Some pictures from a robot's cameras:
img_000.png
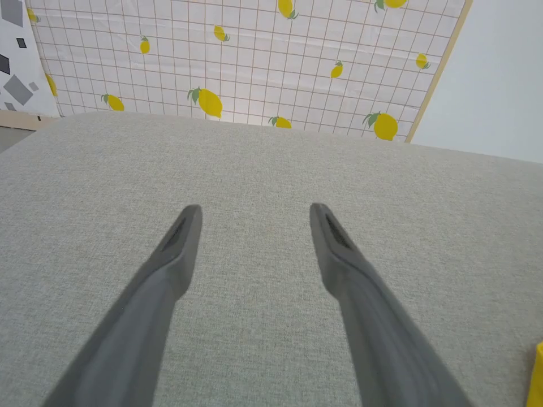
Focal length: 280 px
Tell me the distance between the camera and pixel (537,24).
approximately 89.9 centimetres
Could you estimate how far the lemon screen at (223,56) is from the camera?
approximately 81.3 centimetres
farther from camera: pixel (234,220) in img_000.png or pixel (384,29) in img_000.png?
pixel (384,29) in img_000.png
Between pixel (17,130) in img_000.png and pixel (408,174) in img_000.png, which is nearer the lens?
pixel (408,174) in img_000.png
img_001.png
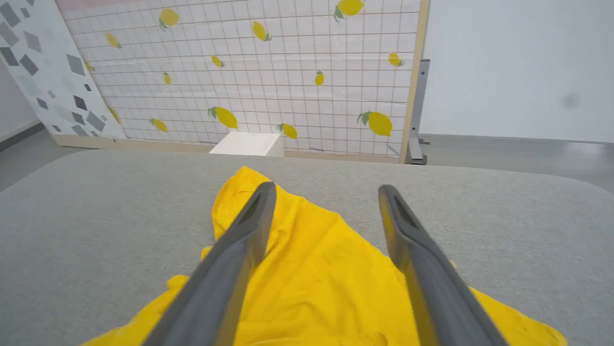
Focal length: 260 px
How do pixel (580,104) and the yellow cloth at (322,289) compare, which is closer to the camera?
the yellow cloth at (322,289)
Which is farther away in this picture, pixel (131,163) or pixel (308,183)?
pixel (131,163)
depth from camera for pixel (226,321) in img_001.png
approximately 6.2 centimetres
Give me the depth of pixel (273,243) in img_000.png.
approximately 23.0 centimetres
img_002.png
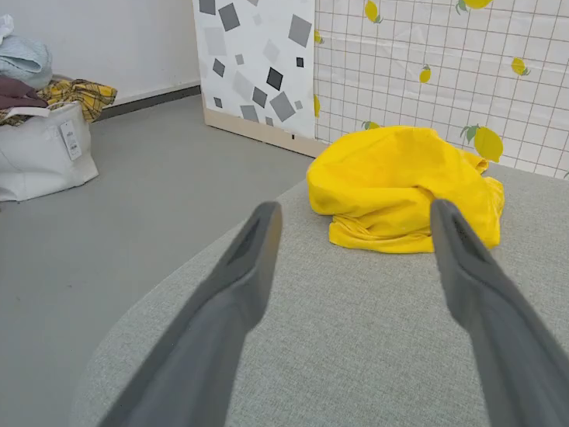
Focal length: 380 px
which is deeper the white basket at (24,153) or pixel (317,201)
the white basket at (24,153)
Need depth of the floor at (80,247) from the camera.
approximately 102.1 centimetres
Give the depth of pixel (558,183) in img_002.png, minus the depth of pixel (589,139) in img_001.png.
-45.7 centimetres
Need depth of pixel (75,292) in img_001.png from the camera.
approximately 28.2 centimetres
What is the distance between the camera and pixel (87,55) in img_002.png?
approximately 158.0 centimetres
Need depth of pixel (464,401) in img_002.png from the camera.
approximately 22.8 centimetres
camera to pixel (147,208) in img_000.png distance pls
approximately 24.1 centimetres
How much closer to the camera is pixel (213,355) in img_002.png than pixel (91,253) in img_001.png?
24.9 centimetres
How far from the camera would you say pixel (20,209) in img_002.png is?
approximately 118.3 centimetres
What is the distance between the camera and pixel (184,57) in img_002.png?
approximately 190.7 centimetres
